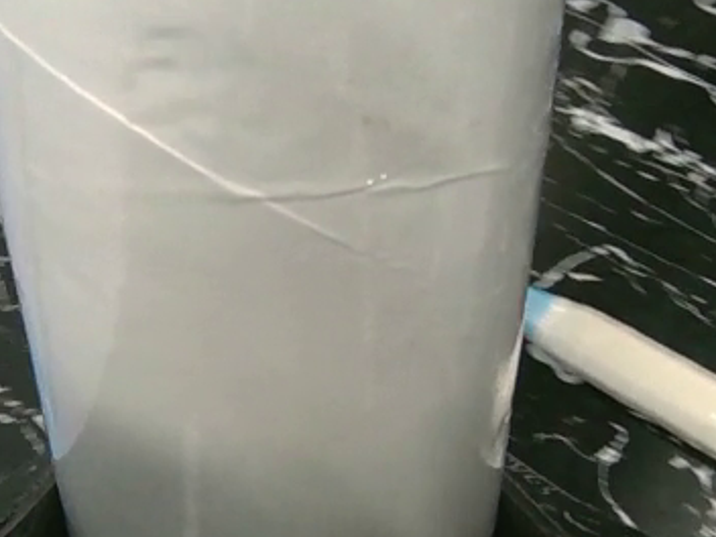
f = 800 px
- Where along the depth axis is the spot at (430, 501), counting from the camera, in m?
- The camera is 0.09 metres from the spot at (430, 501).
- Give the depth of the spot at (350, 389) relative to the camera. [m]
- Close to 0.08 metres.
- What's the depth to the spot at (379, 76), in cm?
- 7 centimetres, roughly.
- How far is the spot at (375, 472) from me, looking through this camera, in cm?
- The spot at (375, 472) sits about 8 centimetres away.
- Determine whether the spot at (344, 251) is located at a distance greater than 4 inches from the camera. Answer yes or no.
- no
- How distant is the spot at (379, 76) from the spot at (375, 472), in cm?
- Somewhere around 4 centimetres.
